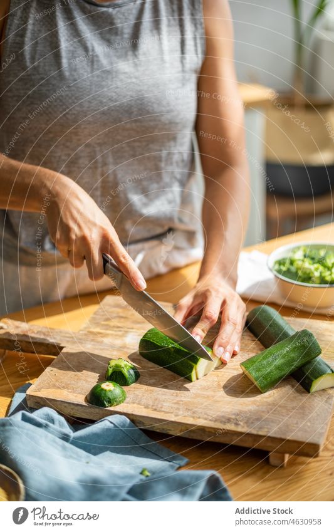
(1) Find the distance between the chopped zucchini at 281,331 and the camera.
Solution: roughly 1056 millimeters
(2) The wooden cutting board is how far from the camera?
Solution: roughly 961 millimeters
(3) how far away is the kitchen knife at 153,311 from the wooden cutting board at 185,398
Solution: roughly 124 millimeters
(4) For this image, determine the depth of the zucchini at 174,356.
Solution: roughly 1006 millimeters
